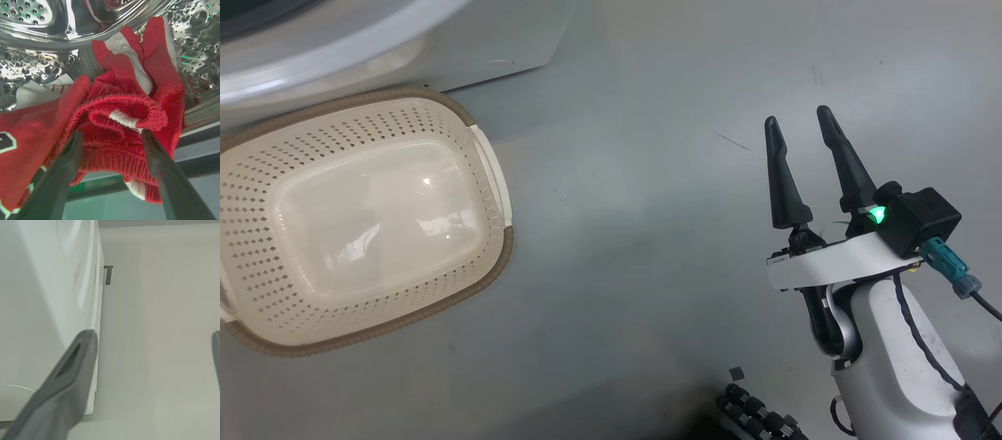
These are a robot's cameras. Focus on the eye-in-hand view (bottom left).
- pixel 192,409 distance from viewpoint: 44.1cm
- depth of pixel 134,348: 53.1cm
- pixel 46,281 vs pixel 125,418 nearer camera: Pixel 46,281
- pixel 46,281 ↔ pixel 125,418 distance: 26.2cm
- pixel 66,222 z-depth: 34.1cm
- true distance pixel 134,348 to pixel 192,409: 14.8cm
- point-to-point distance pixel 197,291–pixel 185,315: 8.1cm
